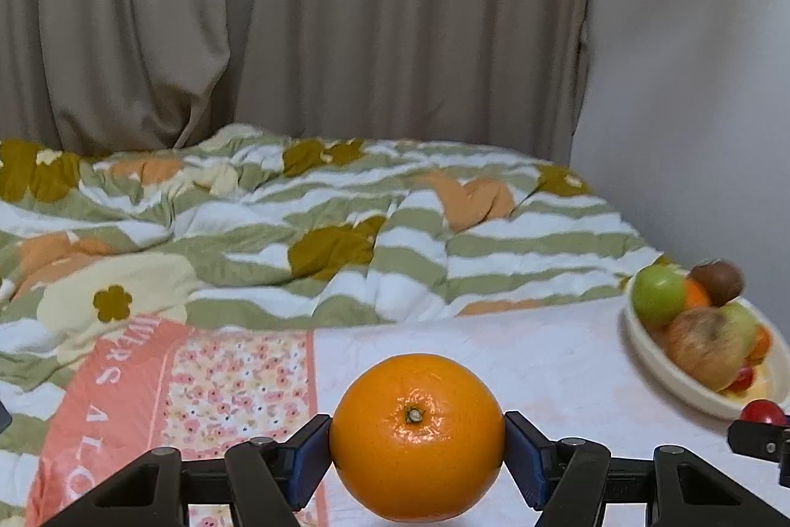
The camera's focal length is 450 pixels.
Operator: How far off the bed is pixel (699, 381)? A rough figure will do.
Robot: 4cm
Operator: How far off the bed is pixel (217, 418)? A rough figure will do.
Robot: 0cm
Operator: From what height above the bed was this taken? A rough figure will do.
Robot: 24cm
